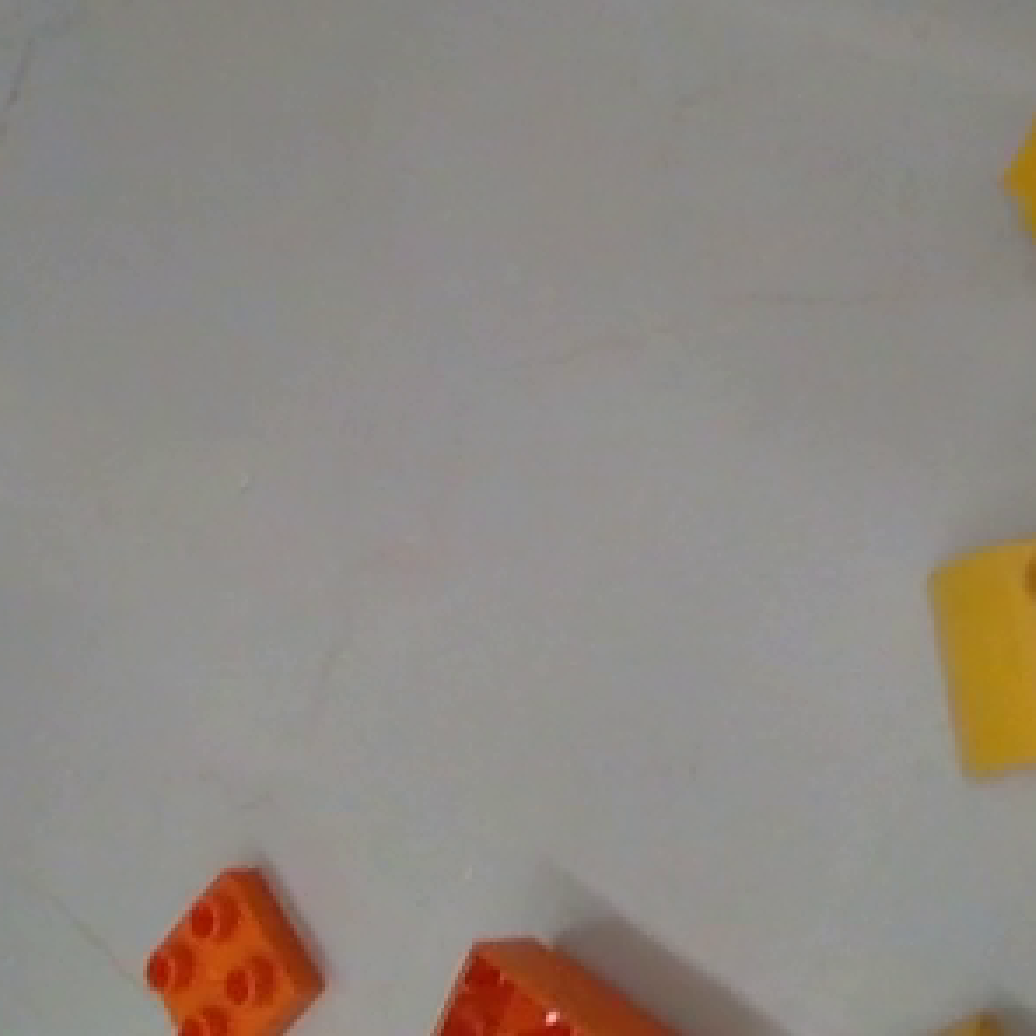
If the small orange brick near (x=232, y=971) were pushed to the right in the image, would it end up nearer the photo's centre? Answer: yes
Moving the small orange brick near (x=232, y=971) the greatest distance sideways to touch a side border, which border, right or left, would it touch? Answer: right
